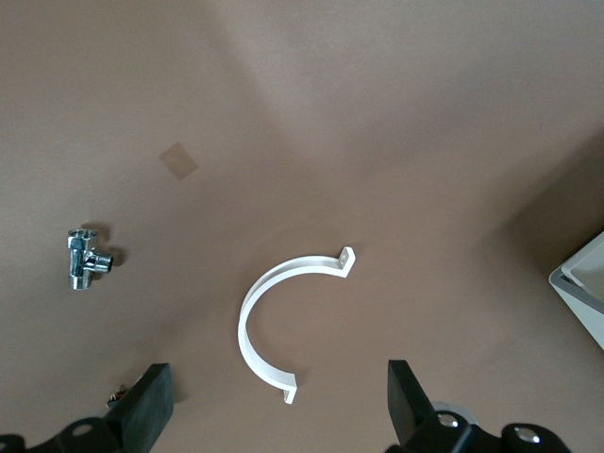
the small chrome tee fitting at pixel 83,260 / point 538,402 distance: 60.1 centimeters
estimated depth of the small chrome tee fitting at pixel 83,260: 34.5 centimeters
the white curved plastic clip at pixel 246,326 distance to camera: 40.8 centimeters
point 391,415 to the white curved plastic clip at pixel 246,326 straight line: 28.4 centimeters
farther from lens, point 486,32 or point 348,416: point 348,416
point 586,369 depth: 50.0 centimeters
